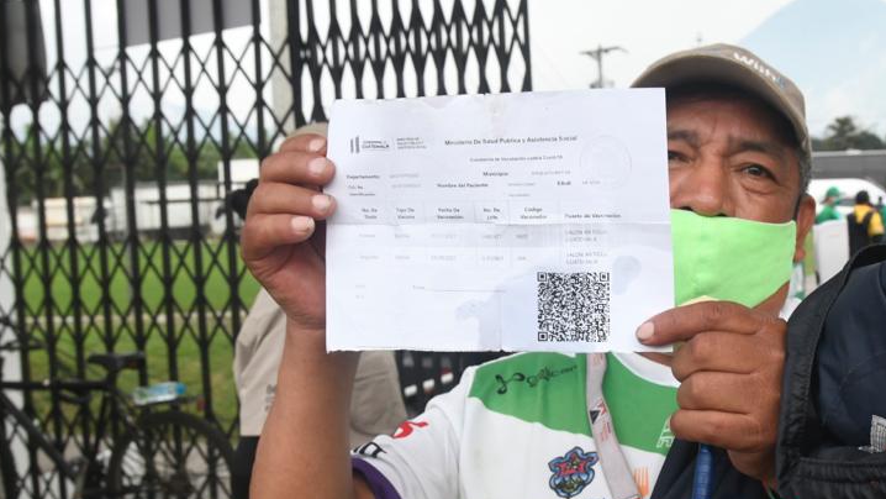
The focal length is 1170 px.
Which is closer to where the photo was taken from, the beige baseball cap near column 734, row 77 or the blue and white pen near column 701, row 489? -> blue and white pen
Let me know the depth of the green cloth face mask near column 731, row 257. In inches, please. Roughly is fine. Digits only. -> 47
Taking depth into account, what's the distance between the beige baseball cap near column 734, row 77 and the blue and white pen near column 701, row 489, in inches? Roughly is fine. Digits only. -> 20
